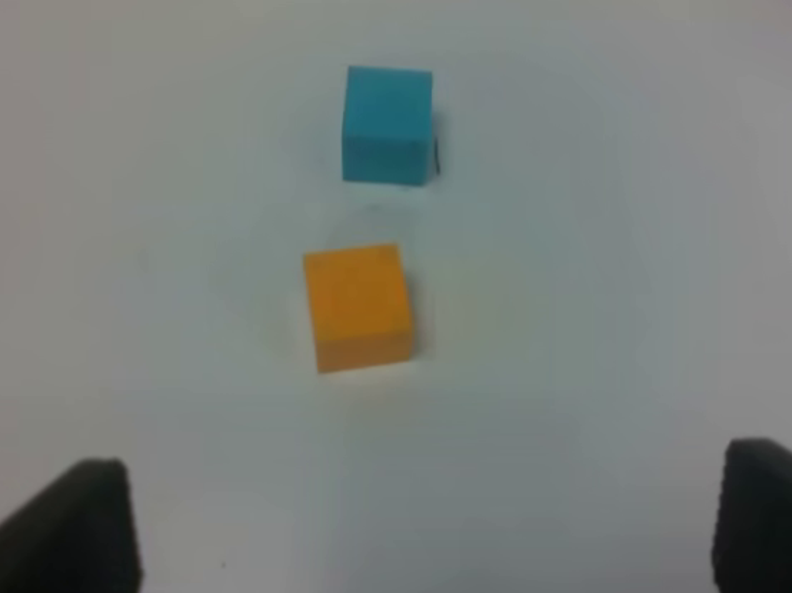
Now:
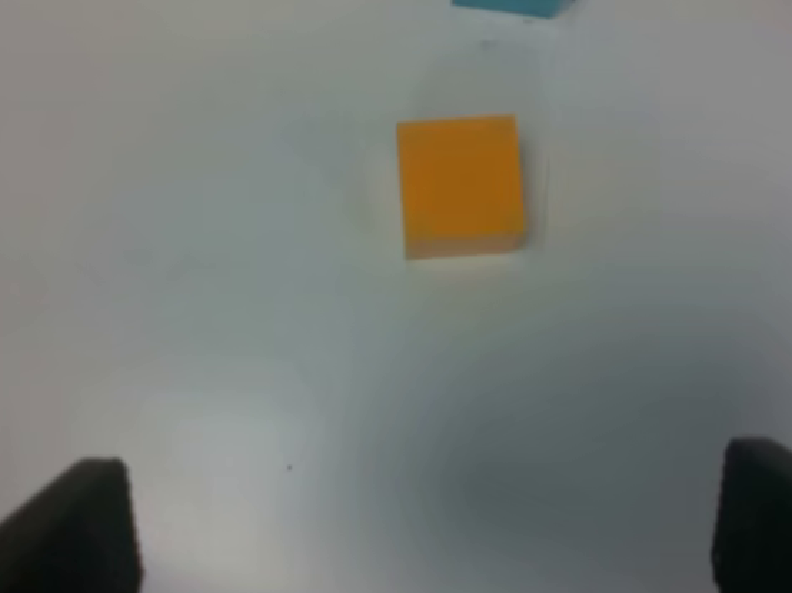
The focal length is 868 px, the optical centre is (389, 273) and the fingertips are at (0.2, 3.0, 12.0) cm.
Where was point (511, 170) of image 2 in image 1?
[397, 283]
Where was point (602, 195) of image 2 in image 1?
[477, 312]
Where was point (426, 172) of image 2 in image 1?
[329, 288]
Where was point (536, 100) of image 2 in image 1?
[416, 245]
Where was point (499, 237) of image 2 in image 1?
[393, 337]
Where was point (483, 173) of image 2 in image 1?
[376, 286]
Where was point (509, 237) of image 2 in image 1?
[404, 342]
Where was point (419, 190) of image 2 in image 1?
[324, 302]
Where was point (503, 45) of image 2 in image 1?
[385, 206]
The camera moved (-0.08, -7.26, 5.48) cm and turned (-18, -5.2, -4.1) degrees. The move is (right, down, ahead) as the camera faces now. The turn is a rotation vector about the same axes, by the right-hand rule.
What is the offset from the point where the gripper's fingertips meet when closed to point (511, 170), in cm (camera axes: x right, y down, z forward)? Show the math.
Match in image 1: (397, 283)
Lens distortion: small
Without the rotation = (397, 283) rotated by (18, 5.2, 4.1) degrees = (488, 5)
Shift in y = 5 - 170 = -165 px
Pixels from centre = 5 - 273 = -268 px
Depth = (focal length * move down - pixels from centre * move ahead) / shift = (868 * (-7.26) - (-268) * 5.48) / (-165) = (-6301.68 - (-1468.64)) / (-165) = -4833.04 / (-165) = 29.3 cm
Right of the camera = (x - centre x) * depth / focal length = (511 - 389) * 29.3 / 868 = 4.1 cm
Down from the camera = (y - centre y) * depth / focal length = (170 - 273) * 29.3 / 868 = -3.5 cm
Offset = (right, down, depth) - fingertips = (4.1, -3.5, 29.3) - (0.2, 3.0, 12.0) = (3.9, -6.5, 17.3) cm
Between the fingers? no
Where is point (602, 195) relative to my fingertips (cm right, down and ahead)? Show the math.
Match in image 1: (477, 312)
Lens distortion: small
Without the rotation = (477, 312) rotated by (18, 5.2, 4.1) degrees = (570, 42)
Shift in y = 42 - 195 = -153 px
Pixels from centre = 42 - 273 = -231 px
Depth = (focal length * move down - pixels from centre * move ahead) / shift = (868 * (-7.26) - (-231) * 5.48) / (-153) = (-6301.68 - (-1265.88)) / (-153) = -5035.8 / (-153) = 32.9 cm
Right of the camera = (x - centre x) * depth / focal length = (602 - 389) * 32.9 / 868 = 8.1 cm
Down from the camera = (y - centre y) * depth / focal length = (195 - 273) * 32.9 / 868 = -3.0 cm
Offset = (right, down, depth) - fingertips = (8.1, -3.0, 32.9) - (0.2, 3.0, 12.0) = (7.9, -6.0, 20.9) cm
Between the fingers? no
